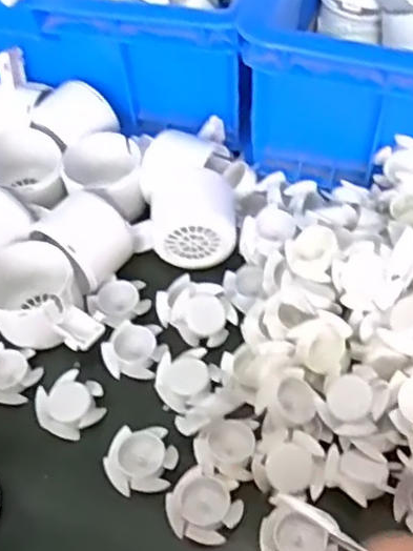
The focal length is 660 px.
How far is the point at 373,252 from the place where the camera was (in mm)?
388

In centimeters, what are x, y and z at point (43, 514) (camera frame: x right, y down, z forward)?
(-9.7, 14.3, 38.9)

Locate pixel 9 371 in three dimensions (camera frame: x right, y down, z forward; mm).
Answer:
(-127, 62, 427)

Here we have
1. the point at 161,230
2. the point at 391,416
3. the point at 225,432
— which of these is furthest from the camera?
the point at 161,230

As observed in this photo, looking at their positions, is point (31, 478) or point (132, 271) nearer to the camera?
point (31, 478)

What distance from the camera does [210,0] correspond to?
50.8cm

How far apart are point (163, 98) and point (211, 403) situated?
0.28 m

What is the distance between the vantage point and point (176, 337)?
431 millimetres

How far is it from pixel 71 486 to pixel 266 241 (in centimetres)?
20.1

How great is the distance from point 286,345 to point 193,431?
0.250ft

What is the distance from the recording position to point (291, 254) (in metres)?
0.42

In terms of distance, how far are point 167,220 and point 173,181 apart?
0.03 metres

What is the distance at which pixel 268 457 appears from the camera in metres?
0.36

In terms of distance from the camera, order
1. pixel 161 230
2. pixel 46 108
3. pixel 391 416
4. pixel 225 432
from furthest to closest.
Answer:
pixel 46 108, pixel 161 230, pixel 225 432, pixel 391 416

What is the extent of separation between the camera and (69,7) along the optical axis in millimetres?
469

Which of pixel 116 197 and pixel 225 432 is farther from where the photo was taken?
pixel 116 197

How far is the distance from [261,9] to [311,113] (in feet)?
0.26

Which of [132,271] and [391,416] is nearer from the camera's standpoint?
[391,416]

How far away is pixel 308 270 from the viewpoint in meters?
0.41

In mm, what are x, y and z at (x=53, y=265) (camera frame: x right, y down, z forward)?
(-109, -7, 472)

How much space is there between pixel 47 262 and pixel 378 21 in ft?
1.02

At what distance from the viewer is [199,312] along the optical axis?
427mm

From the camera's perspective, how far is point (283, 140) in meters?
0.48
